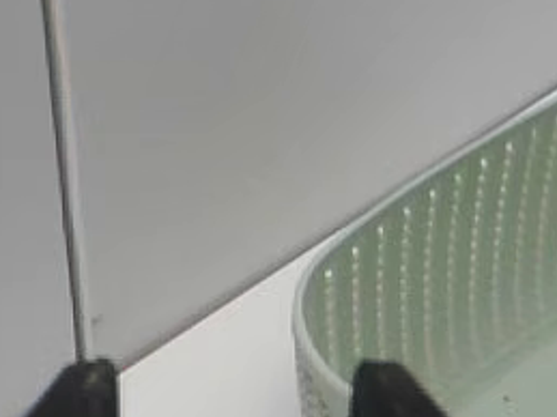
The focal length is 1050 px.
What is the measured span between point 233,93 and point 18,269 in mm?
114

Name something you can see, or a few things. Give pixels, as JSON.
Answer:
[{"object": "basket", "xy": [491, 256]}]

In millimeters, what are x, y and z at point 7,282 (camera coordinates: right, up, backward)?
(-101, -28, -392)

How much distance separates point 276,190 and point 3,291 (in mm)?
147

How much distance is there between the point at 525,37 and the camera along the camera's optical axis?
606mm

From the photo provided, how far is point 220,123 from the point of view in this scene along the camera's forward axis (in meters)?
0.44

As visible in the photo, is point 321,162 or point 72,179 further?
point 321,162

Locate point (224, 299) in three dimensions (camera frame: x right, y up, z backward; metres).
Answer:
(-0.025, -0.043, -0.499)

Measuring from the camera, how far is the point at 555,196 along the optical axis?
18.44 inches

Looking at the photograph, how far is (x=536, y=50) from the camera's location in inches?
24.55

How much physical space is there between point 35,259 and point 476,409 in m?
0.19

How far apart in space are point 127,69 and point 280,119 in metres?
0.10

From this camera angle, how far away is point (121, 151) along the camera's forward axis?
40.0cm

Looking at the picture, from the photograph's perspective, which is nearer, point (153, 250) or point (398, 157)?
point (153, 250)

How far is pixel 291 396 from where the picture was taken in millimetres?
450

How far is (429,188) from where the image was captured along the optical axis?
1.344ft

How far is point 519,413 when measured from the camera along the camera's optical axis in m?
0.44

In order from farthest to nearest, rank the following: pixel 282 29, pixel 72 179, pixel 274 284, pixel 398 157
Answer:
pixel 398 157 → pixel 274 284 → pixel 282 29 → pixel 72 179
